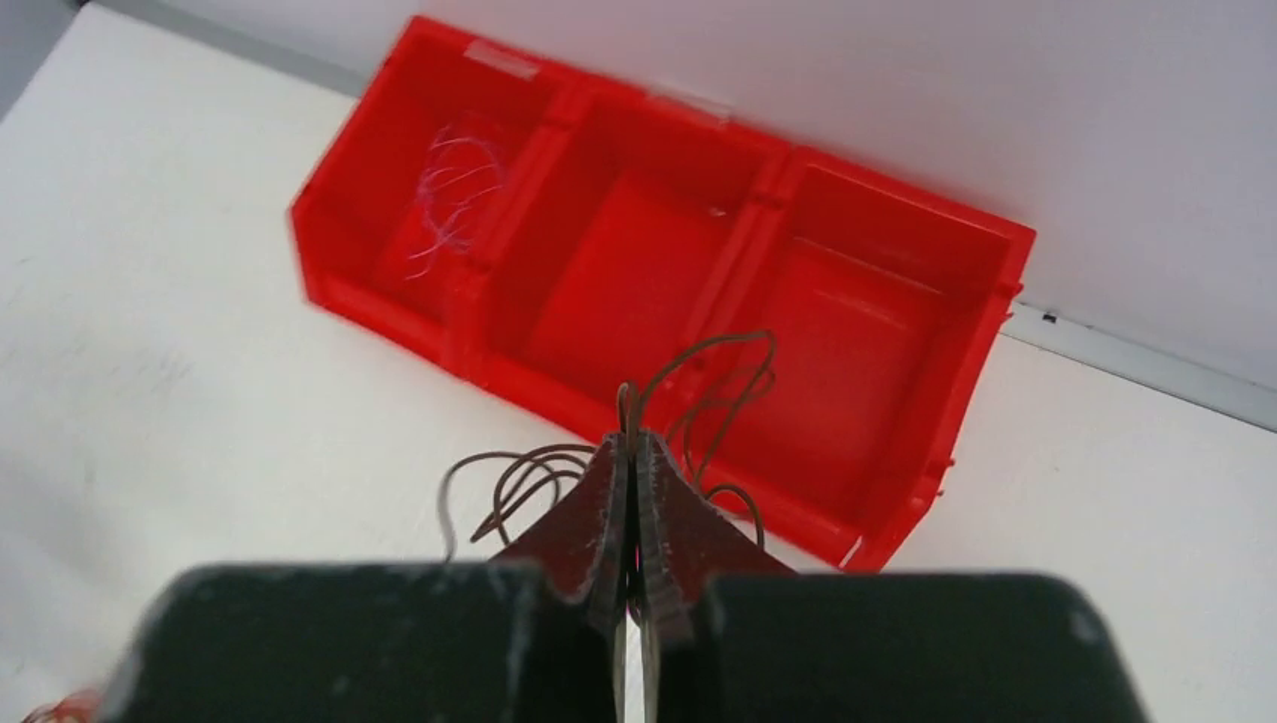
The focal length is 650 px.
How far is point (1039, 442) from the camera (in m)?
0.347
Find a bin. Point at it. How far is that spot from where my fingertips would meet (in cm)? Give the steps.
Where the fingertips would meet: at (633, 445), depth ≈ 14.9 cm
Bin: at (368, 309), depth ≈ 37.7 cm
Ahead = object depth - fingertip depth = 37.7 - 14.9 = 22.8 cm
Right of the fingertips ≈ -15.6 cm
Down from the fingertips ≈ -5.1 cm
Distance = √(ahead² + right² + down²) = √(22.8² + (-15.6)² + (-5.1)²) = 28.1 cm
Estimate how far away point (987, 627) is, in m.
0.031
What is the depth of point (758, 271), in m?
0.313
